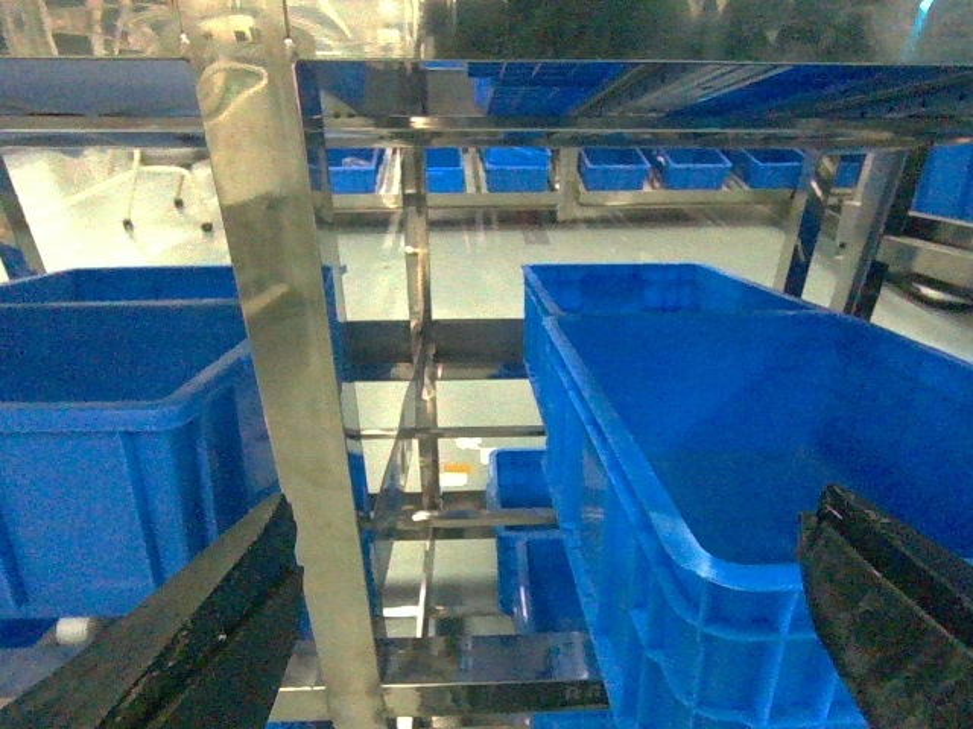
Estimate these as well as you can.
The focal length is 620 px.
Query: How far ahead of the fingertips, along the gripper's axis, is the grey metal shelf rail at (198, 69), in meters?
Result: approx. 0.171 m
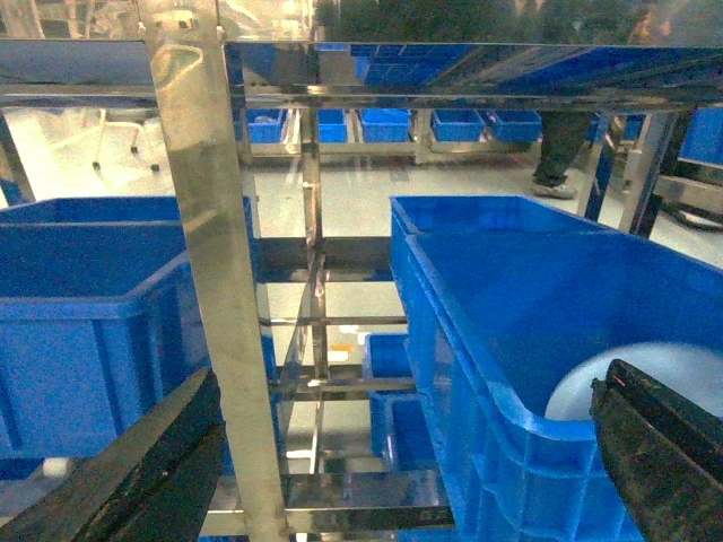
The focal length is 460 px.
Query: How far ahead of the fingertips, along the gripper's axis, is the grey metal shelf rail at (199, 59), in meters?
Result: approx. 0.170 m
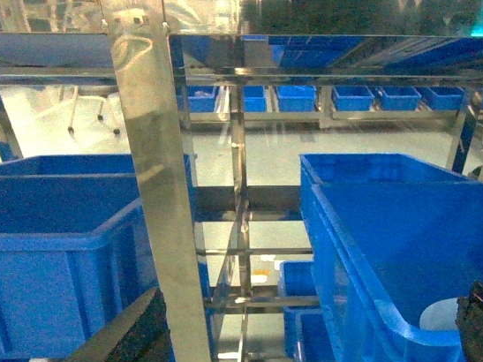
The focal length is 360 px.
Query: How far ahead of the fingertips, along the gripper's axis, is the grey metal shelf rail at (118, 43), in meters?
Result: approx. 0.169 m
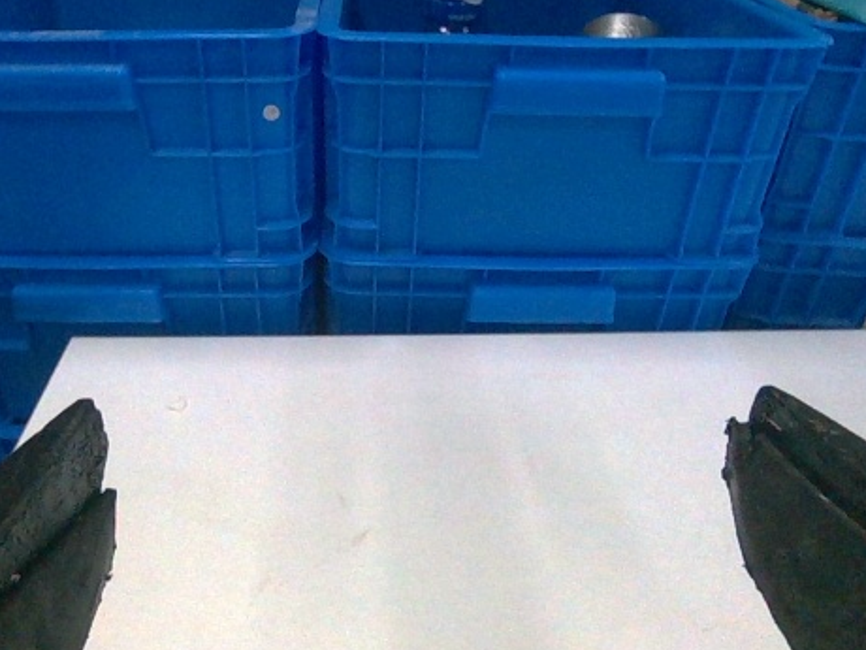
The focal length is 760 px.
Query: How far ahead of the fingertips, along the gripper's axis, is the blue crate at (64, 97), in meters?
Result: approx. 0.359 m
